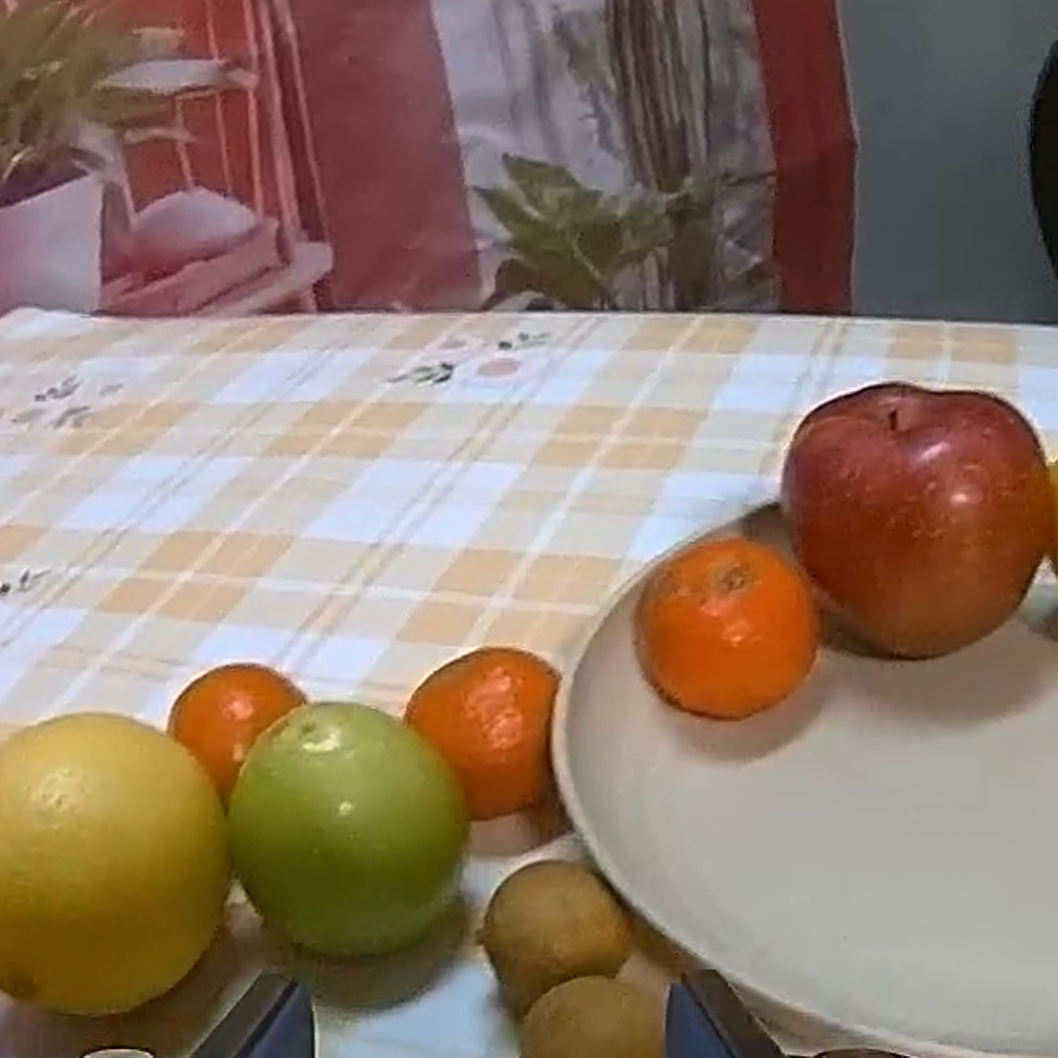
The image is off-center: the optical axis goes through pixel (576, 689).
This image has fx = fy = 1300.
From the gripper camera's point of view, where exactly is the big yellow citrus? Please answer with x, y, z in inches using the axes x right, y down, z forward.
(-2.8, 1.1, 8.7)
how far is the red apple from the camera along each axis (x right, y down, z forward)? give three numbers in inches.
(3.4, -1.5, 10.0)
